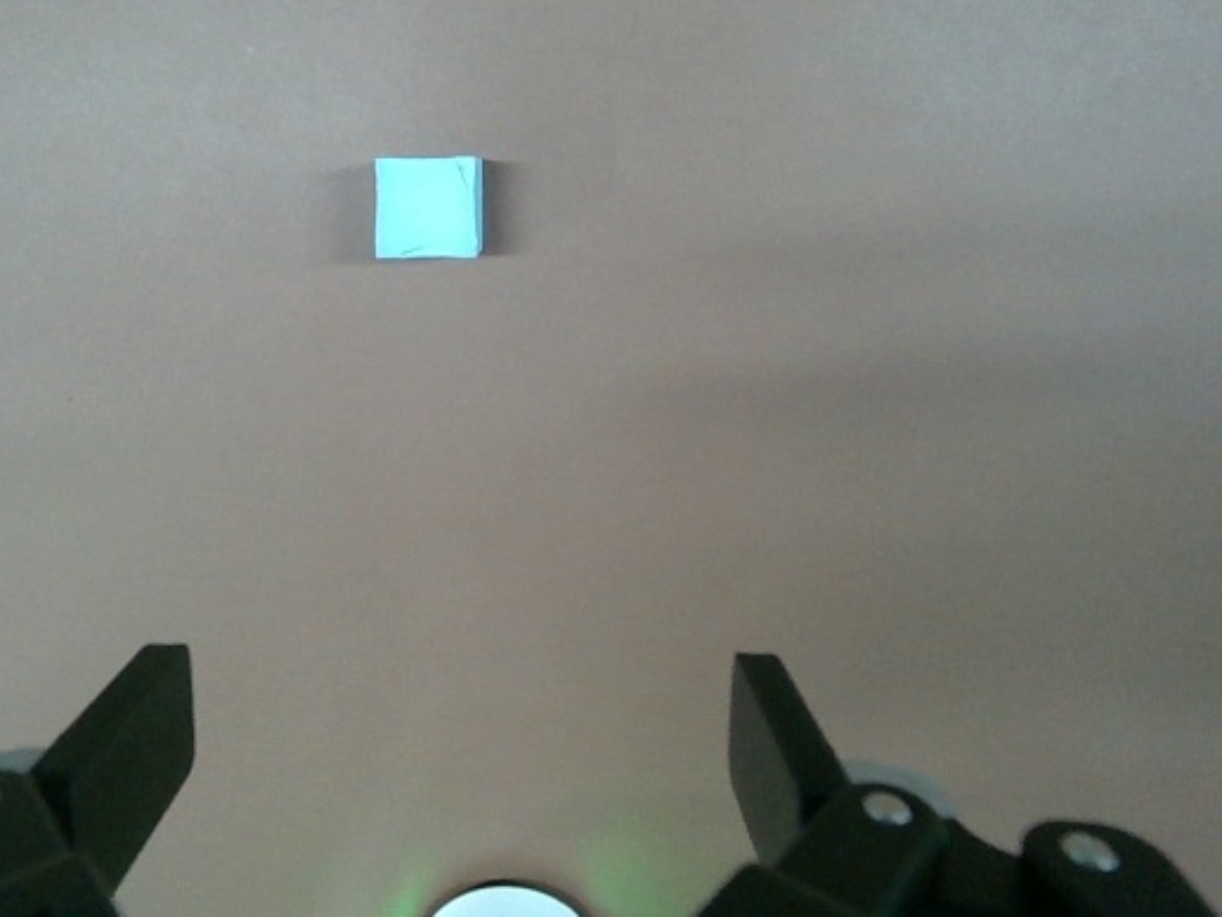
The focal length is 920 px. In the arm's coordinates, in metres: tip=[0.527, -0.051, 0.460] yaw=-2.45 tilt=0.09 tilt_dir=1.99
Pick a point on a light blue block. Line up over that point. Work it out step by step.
Light blue block: pixel (426, 194)
Spot straight below the gripper: (521, 334)
Gap right in the image ≈ -0.053 m
Gap up in the image ≈ 0.093 m
Image right, in the arm's axes = (cos(yaw), sin(yaw)) = (cos(-2.45), sin(-2.45)) = (-0.770, -0.638)
Image up, in the arm's axes = (-sin(yaw), cos(yaw)) = (0.638, -0.770)
Move = gap right × image right + gap up × image up = -0.053 × (-0.770, -0.638) + 0.093 × (0.638, -0.770) = (0.100, -0.038) m
New position = tip + move = (0.527, -0.051) + (0.100, -0.038) = (0.627, -0.089) m
Distance to move = √(0.100² + (-0.038)²) = 0.107 m
Already lined up (within 0.02 m)? 0.107 ≥ 0.02, so no
